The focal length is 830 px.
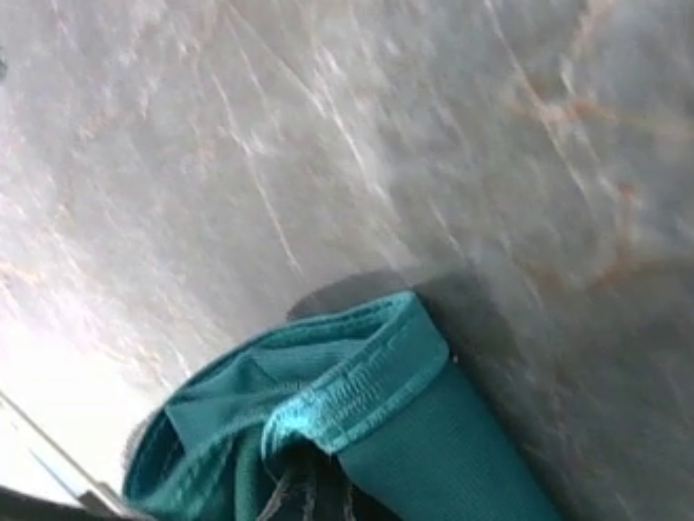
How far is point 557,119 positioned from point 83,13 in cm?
9.9

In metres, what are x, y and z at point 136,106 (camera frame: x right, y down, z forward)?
(-0.038, -0.027, 0.151)

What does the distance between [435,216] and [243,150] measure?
4.0 cm

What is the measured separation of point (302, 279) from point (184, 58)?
0.126 feet

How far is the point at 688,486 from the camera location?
0.294 feet

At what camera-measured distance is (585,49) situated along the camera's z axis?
0.07 m

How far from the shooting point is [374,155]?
10.3 cm

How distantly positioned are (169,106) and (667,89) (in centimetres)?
9.1

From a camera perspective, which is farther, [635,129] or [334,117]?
[334,117]

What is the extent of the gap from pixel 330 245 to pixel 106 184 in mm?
82

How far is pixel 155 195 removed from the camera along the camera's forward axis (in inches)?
6.54

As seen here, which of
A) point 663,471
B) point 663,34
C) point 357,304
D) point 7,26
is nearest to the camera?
point 663,34

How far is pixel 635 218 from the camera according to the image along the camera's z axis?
3.04 inches

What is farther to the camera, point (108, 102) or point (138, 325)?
point (138, 325)

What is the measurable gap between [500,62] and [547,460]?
0.06 meters

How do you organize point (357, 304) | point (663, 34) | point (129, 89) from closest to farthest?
point (663, 34) < point (357, 304) < point (129, 89)

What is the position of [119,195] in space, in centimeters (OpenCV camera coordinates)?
(-4.9, -1.4, 18.2)

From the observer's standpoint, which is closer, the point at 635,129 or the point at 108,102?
the point at 635,129

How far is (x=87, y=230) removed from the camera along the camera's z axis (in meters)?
0.21

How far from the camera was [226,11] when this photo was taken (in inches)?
4.42

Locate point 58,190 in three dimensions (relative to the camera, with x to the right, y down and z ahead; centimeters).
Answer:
(-7.5, -1.8, 21.7)

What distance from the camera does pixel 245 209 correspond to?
13.9 centimetres

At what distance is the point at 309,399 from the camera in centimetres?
10.8
